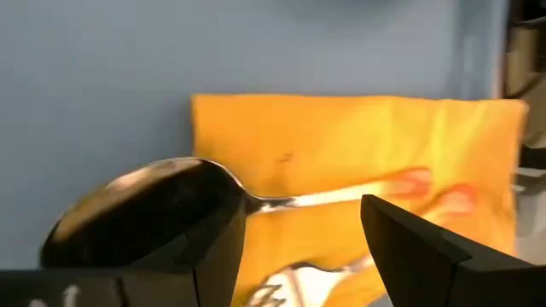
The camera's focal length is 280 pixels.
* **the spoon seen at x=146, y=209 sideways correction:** left: 5.6 centimeters
